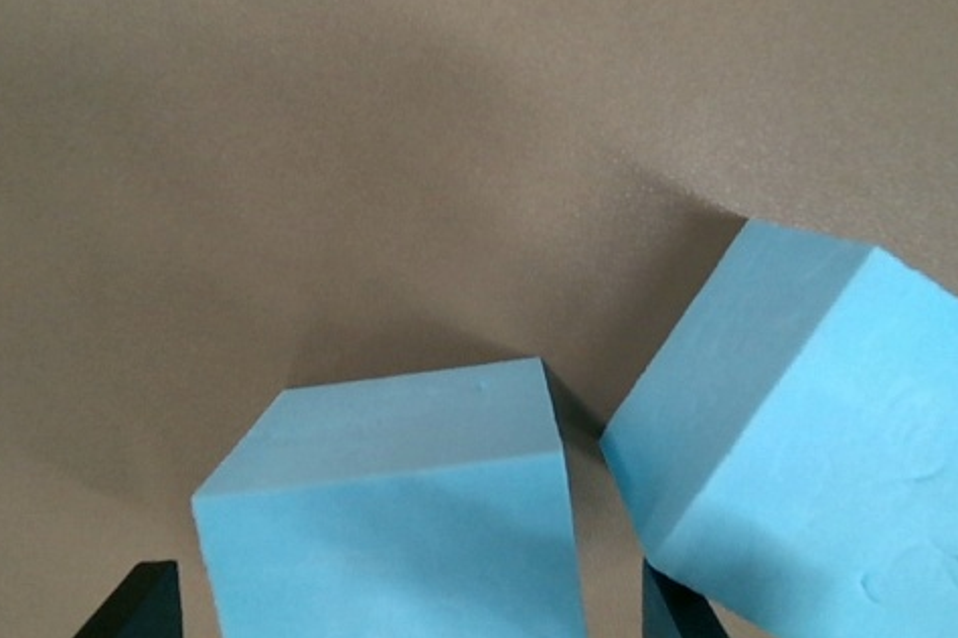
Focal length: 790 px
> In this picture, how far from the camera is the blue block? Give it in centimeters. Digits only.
12.4
